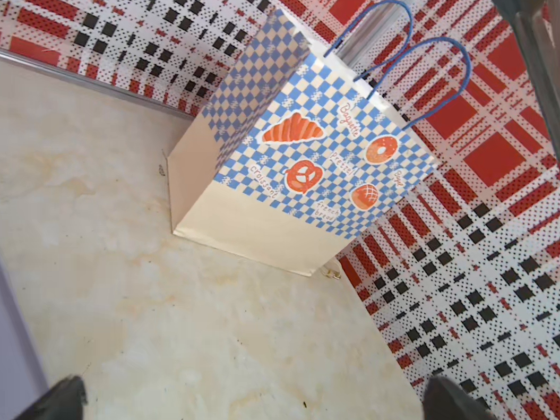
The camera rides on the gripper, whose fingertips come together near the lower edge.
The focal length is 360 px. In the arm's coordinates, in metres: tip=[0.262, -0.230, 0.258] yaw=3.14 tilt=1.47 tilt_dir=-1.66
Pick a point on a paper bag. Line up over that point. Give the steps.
Paper bag: at (287, 178)
Spot straight below the gripper: below the image
Gap right in the image ≈ 0.130 m
Gap up in the image ≈ 0.342 m
Image right, in the arm's axes = (cos(yaw), sin(yaw)) = (cos(3.14), sin(3.14)) = (-1.000, 0.002)
Image up, in the arm's axes = (-sin(yaw), cos(yaw)) = (-0.002, -1.000)
Move = gap right × image right + gap up × image up = 0.130 × (-1.000, 0.002) + 0.342 × (-0.002, -1.000) = (-0.131, -0.342) m
Goal = tip + move = (0.262, -0.230) + (-0.131, -0.342) = (0.131, -0.572) m
Length of the move = √((-0.131)² + (-0.342)²) = 0.366 m
Lined up already (within 0.02 m)? 0.366 ≥ 0.02, so no
